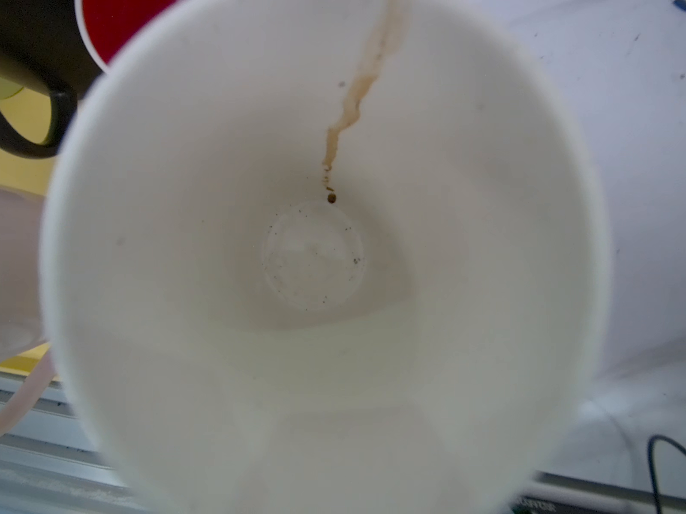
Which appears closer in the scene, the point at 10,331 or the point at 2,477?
the point at 10,331

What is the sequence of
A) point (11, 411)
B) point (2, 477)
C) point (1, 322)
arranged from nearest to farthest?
1. point (1, 322)
2. point (11, 411)
3. point (2, 477)

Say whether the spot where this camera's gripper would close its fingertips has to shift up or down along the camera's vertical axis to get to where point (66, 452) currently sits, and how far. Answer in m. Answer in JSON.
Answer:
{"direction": "down", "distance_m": 0.093}

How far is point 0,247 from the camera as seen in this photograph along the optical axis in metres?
0.10

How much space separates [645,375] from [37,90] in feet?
1.34

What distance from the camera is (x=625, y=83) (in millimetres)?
214

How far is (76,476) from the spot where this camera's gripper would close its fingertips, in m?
0.24

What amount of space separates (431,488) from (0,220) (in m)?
0.17

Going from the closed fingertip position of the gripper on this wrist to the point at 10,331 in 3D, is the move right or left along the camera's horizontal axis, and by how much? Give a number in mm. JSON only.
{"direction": "left", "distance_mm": 122}

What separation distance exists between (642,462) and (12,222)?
378 millimetres

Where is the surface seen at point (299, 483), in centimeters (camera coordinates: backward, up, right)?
(-6.3, -4.5, -1.0)

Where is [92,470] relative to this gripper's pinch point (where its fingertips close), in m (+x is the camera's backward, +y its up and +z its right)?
(-0.103, -0.104, -0.173)

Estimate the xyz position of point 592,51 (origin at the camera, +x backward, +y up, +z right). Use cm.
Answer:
(-21.2, 13.1, 16.7)

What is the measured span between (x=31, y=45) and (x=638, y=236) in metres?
0.37

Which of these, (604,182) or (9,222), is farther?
(604,182)

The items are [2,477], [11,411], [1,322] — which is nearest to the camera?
[1,322]

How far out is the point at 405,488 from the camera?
0.07 metres

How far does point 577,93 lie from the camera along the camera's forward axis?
212 mm

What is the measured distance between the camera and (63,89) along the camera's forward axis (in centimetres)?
14.1

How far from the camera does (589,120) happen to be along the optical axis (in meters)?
0.21

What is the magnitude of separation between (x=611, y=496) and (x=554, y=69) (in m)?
0.27

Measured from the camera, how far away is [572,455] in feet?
0.72

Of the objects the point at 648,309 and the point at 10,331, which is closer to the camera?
the point at 10,331

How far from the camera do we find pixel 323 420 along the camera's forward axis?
0.259 ft

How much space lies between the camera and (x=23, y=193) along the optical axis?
0.12 metres

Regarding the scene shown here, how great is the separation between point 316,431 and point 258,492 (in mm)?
19

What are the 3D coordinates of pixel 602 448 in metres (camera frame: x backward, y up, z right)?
(-0.220, -0.118, 0.168)
